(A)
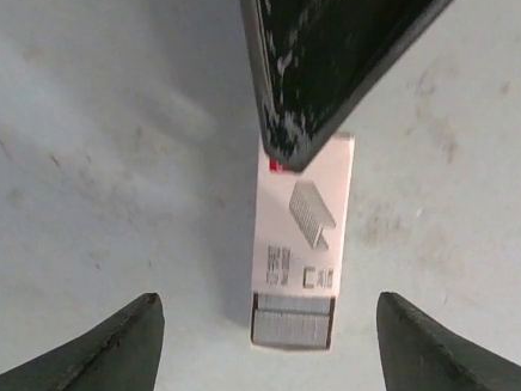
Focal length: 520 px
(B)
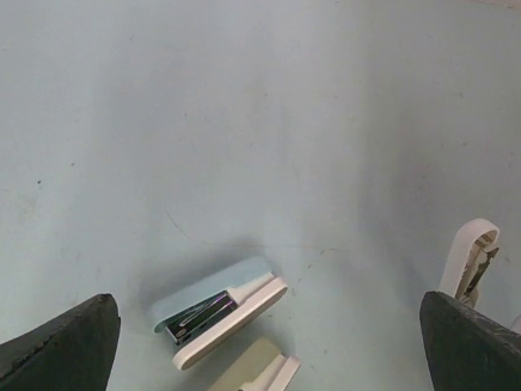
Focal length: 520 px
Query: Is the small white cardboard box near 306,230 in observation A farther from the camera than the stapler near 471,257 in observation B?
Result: no
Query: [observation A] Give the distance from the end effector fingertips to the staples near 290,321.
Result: 34 mm
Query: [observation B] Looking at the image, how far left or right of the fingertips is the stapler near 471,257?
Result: right: 136 mm
